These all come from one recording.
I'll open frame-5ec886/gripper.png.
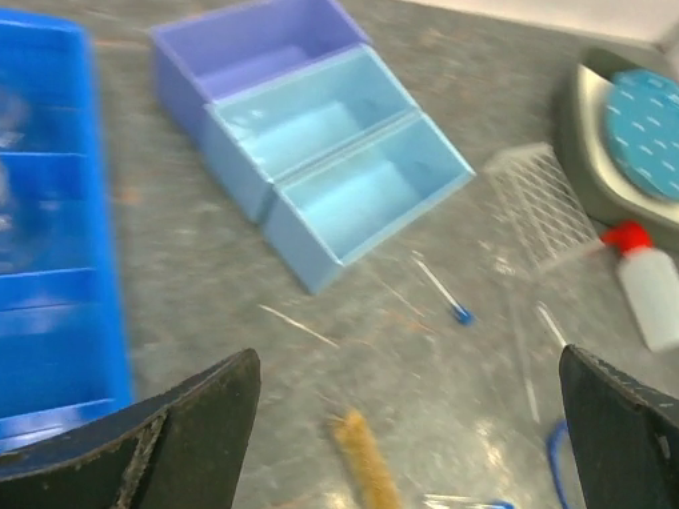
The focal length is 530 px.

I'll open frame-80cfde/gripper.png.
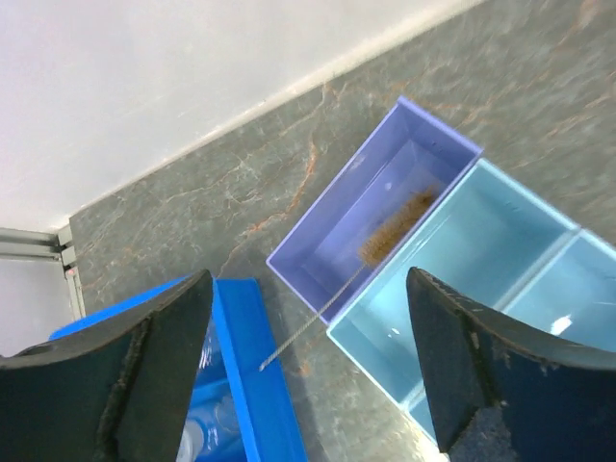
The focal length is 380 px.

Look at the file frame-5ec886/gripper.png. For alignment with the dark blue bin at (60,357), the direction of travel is left.
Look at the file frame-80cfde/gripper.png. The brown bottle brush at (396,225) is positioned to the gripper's right.
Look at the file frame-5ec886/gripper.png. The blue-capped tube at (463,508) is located 32.9 cm from the end effector's fingertips.
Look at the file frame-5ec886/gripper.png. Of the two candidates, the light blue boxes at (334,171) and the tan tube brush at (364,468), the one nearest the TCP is the tan tube brush.
